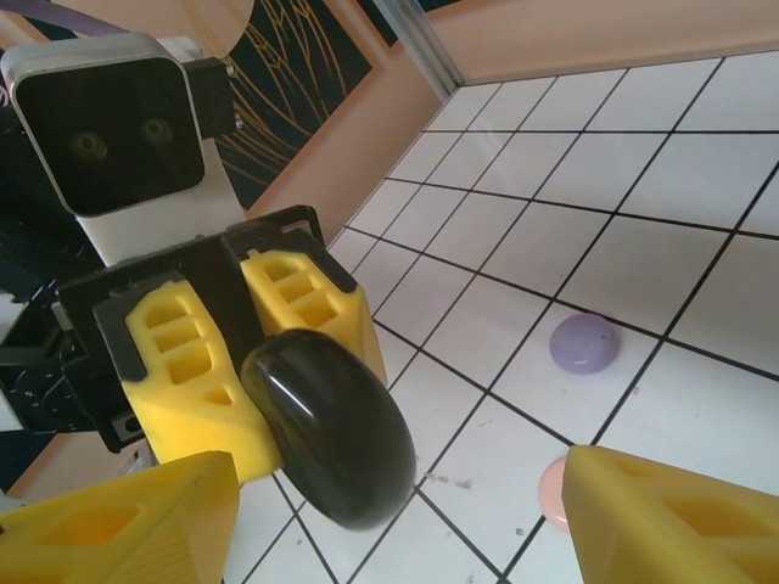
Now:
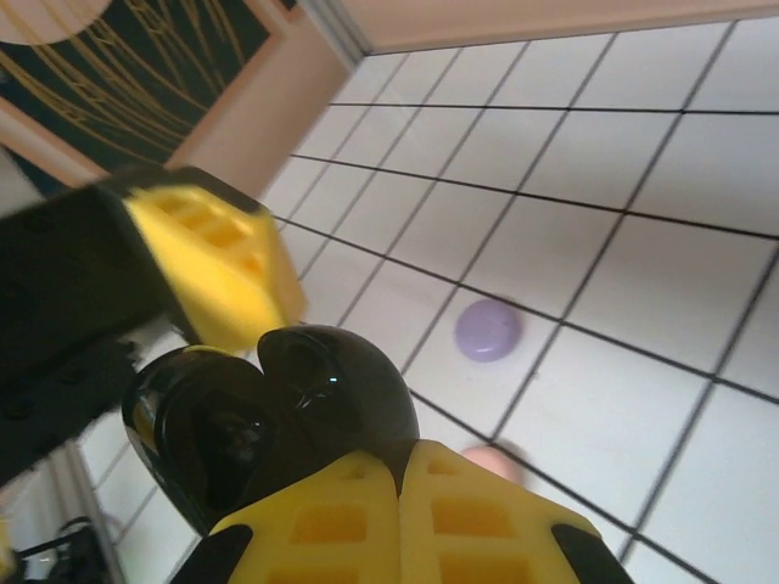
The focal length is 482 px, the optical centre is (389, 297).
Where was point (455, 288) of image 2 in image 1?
[549, 303]
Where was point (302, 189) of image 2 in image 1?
[395, 209]
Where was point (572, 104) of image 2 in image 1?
[676, 127]
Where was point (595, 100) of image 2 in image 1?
[701, 123]
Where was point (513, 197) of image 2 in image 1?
[610, 217]
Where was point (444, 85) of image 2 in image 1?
[539, 112]
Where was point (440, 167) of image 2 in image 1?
[533, 188]
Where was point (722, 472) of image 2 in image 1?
out of view
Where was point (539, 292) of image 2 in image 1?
[639, 309]
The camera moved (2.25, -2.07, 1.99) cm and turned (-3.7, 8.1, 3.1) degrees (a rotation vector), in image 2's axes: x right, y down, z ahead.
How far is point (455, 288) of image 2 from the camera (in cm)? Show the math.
In image 1: (549, 303)
Lens distortion: small
With the camera's turn undone = (549, 303) rotated by (3.7, -8.1, -3.1) degrees = (476, 266)
Parallax in y = 266 - 288 = -22 px
Pixels from centre = 266 - 297 = -31 px
Depth = (focal length · move down - pixels from centre · move ahead) / parallax = (482 · (-2.07) - (-31) · 1.99) / (-22) = (-997.74 - (-61.69)) / (-22) = -936.05 / (-22) = 42.5 cm
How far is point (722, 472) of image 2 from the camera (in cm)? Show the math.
In image 1: out of view, so can't triangulate
Estimated depth ≈ 25.4 cm
